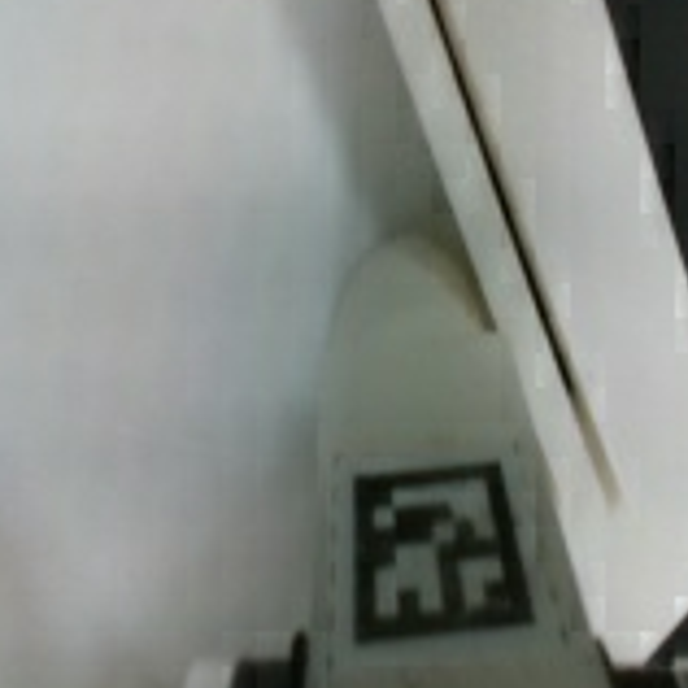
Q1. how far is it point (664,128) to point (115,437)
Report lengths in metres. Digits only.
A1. 0.118

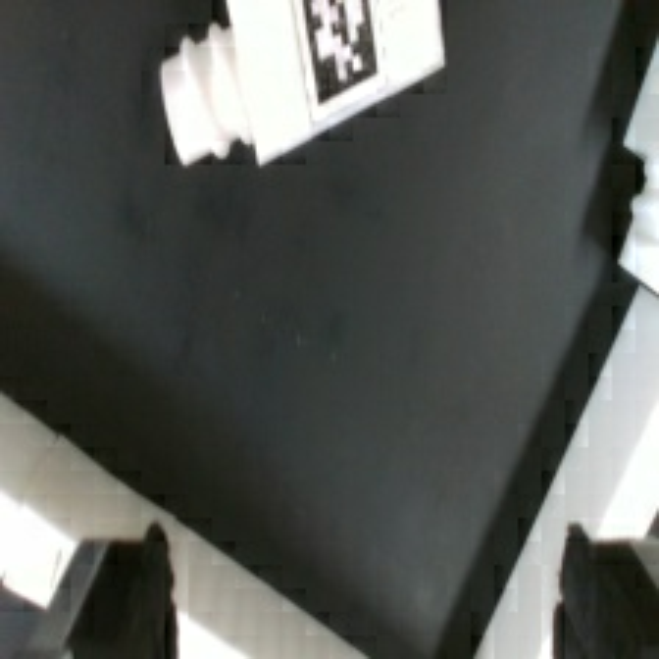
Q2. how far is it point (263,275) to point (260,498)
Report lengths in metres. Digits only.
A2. 0.058

